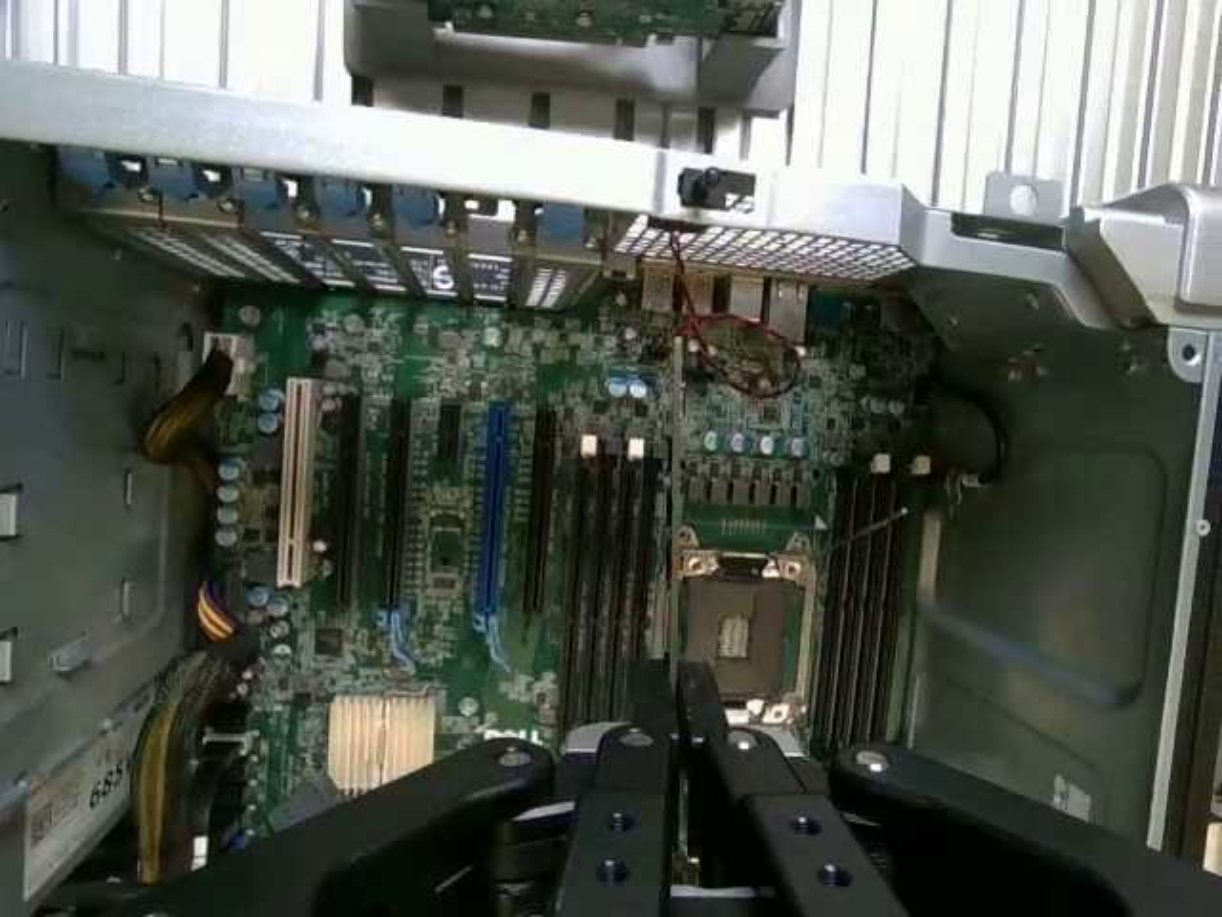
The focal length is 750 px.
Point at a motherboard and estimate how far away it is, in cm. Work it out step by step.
Pixel: (482, 507)
Edge pixels: (210, 561), (898, 561)
Size in pixels = 898 - 210 = 688 px
Real size ≈ 31.2 cm
Distance from the camera = focal length · real size / size in pixels = 750 · 31.2 / 688 = 34.0 cm
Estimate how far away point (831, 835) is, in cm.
8.1
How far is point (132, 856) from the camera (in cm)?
26.9
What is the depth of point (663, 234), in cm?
21.1
